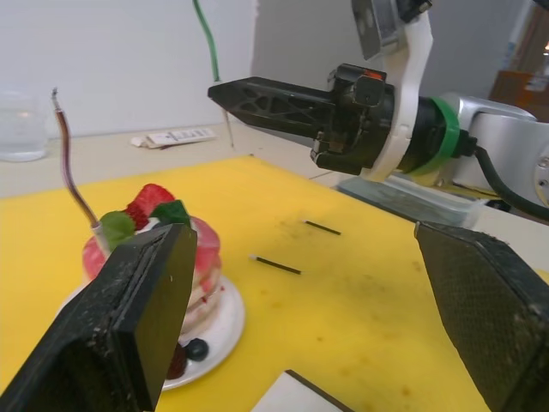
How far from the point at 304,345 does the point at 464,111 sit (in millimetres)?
183

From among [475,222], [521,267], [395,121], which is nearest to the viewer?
[521,267]

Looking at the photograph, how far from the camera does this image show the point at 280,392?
7.72 inches

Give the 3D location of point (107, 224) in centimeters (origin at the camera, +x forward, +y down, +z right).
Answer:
(18.3, 0.9, -9.1)

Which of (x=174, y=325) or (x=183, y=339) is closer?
(x=174, y=325)

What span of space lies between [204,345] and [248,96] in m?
0.15

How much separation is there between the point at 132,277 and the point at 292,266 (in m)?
0.26

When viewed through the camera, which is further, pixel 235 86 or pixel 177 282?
pixel 235 86

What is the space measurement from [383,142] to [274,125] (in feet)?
0.20

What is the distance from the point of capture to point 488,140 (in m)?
0.20

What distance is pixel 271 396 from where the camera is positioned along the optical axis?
19.3cm

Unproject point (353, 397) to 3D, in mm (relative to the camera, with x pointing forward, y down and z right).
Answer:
(205, 115, 47)

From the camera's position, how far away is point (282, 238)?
14.36 inches

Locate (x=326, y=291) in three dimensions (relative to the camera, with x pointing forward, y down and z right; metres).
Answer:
(0.292, 0.072, 0.043)

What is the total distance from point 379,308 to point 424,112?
16.4 centimetres

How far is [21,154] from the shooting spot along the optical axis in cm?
50.5

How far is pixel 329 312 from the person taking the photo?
10.60 inches

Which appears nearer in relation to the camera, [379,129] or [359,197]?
[379,129]

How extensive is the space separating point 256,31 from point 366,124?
0.81m

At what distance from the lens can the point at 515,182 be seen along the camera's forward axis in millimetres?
197

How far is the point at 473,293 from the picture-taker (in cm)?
7.3

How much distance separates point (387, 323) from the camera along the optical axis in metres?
0.27

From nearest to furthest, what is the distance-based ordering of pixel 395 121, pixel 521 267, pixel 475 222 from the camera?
pixel 521 267
pixel 395 121
pixel 475 222
